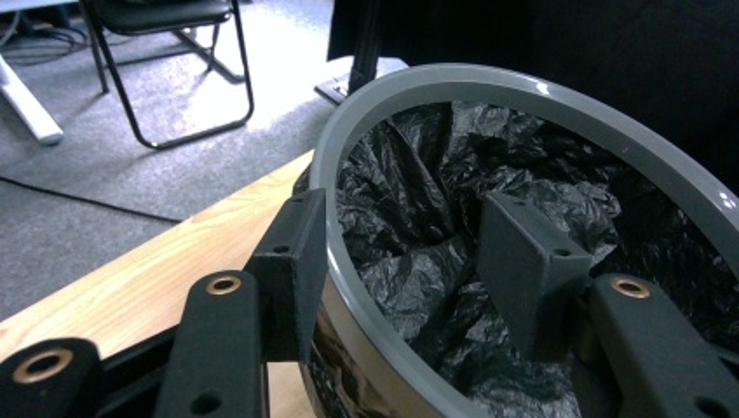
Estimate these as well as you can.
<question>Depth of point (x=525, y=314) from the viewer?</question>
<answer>around 81 mm</answer>
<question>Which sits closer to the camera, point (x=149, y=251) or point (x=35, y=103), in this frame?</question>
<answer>point (x=149, y=251)</answer>
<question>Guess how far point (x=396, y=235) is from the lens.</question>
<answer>around 220 mm</answer>
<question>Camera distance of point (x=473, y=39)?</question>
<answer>around 1242 mm</answer>
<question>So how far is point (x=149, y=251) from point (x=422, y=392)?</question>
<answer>around 424 mm</answer>
